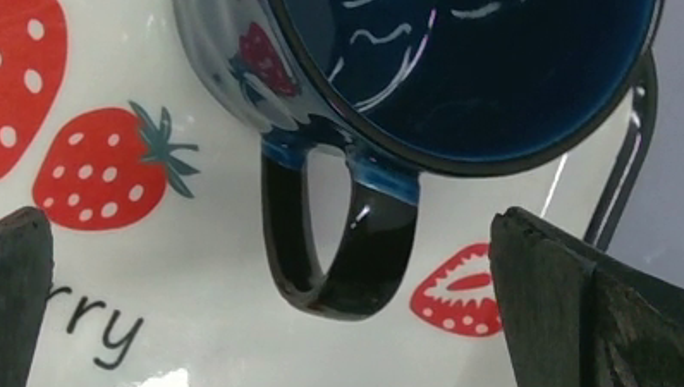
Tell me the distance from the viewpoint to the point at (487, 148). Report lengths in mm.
148
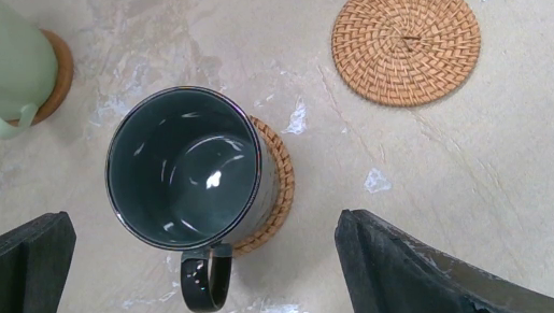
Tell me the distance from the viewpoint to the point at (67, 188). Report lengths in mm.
358
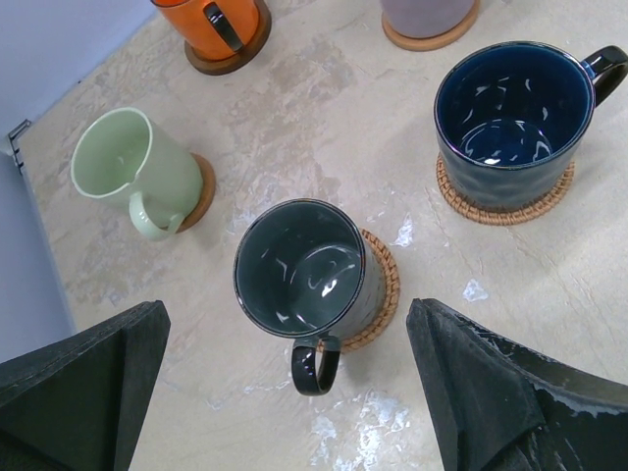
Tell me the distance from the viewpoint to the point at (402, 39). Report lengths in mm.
397
